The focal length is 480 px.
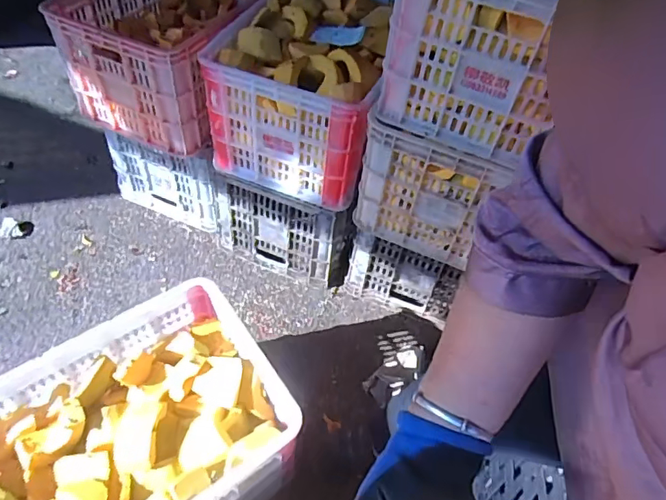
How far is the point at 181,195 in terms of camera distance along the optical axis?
1.340 meters

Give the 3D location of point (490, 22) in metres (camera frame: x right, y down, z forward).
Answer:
(0.219, -0.316, 0.634)

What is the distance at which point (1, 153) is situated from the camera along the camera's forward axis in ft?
5.103

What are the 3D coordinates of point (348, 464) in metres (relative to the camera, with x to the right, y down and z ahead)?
(0.034, 0.439, 1.052)

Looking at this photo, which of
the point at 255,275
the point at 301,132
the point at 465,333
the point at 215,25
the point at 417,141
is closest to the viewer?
the point at 465,333

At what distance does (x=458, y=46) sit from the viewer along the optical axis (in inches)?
26.92

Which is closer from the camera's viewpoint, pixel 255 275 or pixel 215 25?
pixel 215 25

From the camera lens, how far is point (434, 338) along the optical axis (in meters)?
1.220

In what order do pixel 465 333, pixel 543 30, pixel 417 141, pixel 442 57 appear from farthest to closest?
pixel 417 141, pixel 442 57, pixel 543 30, pixel 465 333

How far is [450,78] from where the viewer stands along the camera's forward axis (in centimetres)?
72.8

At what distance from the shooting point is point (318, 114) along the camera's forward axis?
901mm

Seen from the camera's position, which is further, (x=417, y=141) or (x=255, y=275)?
(x=255, y=275)

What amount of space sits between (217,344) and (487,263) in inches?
29.08

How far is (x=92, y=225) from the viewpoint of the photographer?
4.584 ft

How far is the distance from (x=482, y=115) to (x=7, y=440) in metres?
0.934

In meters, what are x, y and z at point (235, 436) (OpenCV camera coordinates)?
(-0.169, 0.321, 0.881)

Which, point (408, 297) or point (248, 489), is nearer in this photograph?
point (248, 489)

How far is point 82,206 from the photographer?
144.5 centimetres

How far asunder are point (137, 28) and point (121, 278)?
642 millimetres

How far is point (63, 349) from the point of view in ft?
2.860

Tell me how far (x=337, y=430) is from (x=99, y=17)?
1.119 m

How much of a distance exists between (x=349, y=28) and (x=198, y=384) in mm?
787

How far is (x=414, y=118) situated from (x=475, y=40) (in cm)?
17.7
